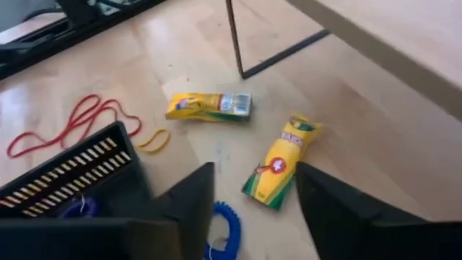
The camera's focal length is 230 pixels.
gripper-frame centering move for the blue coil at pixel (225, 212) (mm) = 17 to the left and 88 down
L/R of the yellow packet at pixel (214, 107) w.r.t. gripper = left
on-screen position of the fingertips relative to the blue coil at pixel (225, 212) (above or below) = above
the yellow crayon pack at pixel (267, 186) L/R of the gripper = right
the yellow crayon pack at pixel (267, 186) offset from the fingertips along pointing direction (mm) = 77
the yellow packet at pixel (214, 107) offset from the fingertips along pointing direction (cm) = 15
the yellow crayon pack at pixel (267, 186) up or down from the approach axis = down
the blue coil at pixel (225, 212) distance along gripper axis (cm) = 8
